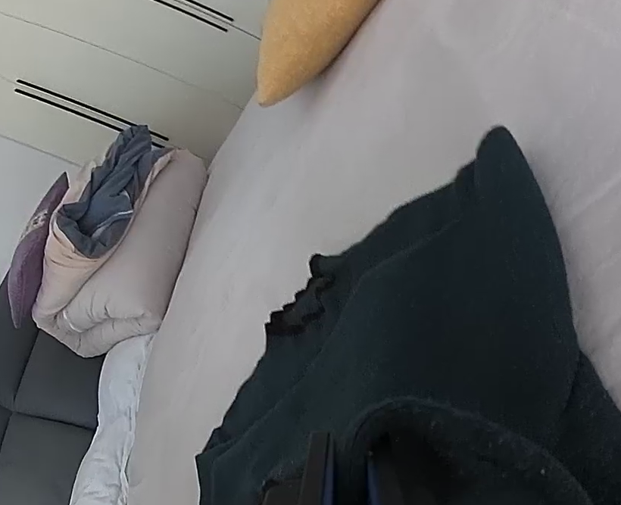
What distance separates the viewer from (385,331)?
0.762 feet

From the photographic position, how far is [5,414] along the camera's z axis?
129.7cm

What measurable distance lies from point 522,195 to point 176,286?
3.708 ft

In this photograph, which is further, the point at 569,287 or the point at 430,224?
the point at 430,224

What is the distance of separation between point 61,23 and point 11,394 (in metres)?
1.705

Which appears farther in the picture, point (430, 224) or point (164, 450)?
point (164, 450)

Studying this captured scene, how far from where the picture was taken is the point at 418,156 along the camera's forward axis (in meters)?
0.343

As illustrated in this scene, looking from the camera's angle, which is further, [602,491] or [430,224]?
[430,224]

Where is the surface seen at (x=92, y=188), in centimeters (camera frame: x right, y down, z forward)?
(-64.5, -20.5, 126.4)

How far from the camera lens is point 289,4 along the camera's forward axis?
0.608m

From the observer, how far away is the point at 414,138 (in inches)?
14.17

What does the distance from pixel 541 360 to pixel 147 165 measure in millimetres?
1414

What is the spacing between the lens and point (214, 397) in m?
0.573

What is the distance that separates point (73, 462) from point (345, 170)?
1390mm

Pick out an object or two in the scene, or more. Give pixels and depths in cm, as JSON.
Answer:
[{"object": "dark green garment", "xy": [441, 315], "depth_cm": 20.7}, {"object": "dark sofa", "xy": [1, 451], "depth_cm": 119.6}]

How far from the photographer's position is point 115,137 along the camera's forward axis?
232.3cm

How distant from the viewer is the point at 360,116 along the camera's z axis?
49.2 centimetres

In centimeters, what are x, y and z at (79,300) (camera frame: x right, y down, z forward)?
(-69.8, 12.5, 126.5)
